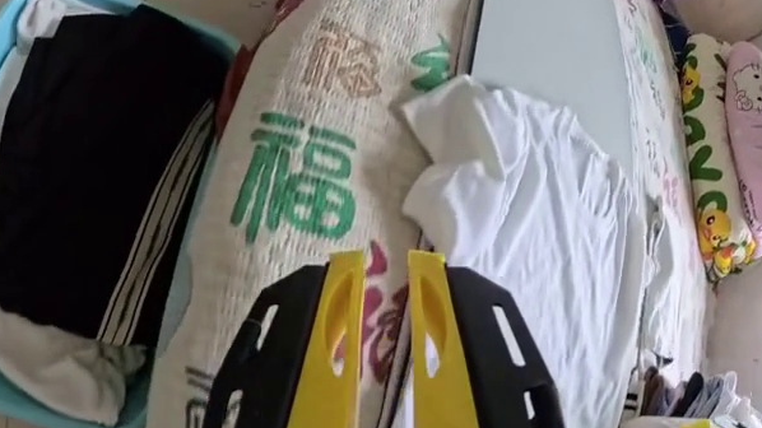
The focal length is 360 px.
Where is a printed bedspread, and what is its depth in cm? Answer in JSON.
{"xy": [314, 161], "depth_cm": 29.7}
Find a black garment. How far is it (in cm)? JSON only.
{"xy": [110, 122], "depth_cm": 33.3}
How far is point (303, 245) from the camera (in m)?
0.284
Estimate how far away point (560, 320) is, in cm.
43.9
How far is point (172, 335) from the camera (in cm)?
24.4
